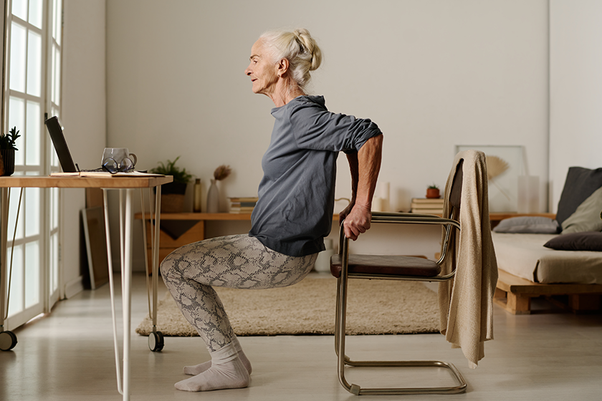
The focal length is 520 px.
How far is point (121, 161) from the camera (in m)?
1.83
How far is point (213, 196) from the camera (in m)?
4.67
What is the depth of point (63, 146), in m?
1.83
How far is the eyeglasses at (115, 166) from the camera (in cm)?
181.3
